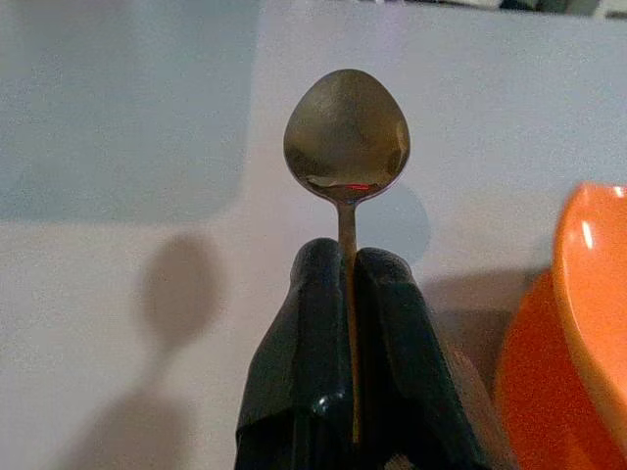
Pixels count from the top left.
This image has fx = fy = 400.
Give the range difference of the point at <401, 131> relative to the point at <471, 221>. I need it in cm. -9.3 centimeters
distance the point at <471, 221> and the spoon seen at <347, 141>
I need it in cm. 12.4 centimeters
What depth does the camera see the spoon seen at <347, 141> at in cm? 13.2 centimeters
